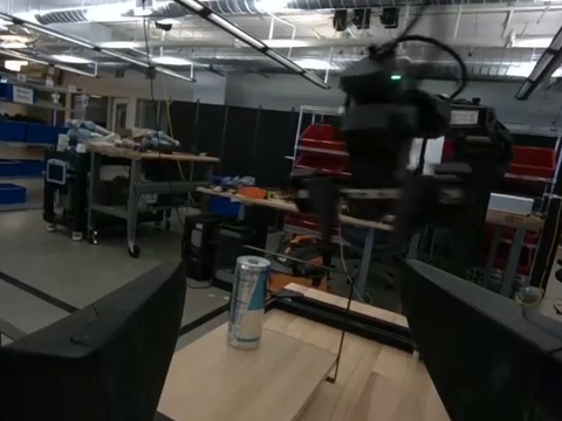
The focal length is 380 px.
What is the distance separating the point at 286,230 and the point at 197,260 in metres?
0.848

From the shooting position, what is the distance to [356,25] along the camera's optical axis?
4.366 metres

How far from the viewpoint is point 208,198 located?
3.549m

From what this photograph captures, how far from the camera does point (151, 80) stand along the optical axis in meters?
5.122

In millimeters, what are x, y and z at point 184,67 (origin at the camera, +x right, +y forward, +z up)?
(-1316, 5115, 1949)

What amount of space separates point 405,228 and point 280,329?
19.19 inches

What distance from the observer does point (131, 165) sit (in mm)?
3523

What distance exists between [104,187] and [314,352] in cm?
359.7

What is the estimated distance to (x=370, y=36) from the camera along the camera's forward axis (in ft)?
15.168

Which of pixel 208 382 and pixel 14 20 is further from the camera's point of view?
pixel 14 20

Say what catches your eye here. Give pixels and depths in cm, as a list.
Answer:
- silver can [247,301]: 56.8 cm

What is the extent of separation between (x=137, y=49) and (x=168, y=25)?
23.70 inches

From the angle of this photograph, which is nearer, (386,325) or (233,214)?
(386,325)

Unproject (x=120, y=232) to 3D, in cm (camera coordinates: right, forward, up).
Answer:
(-177.9, 411.7, -24.0)

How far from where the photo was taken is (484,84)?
4.652 metres

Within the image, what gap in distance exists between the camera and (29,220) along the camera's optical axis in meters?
4.194

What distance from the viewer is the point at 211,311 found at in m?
2.722

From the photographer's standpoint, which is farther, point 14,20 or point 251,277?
point 14,20
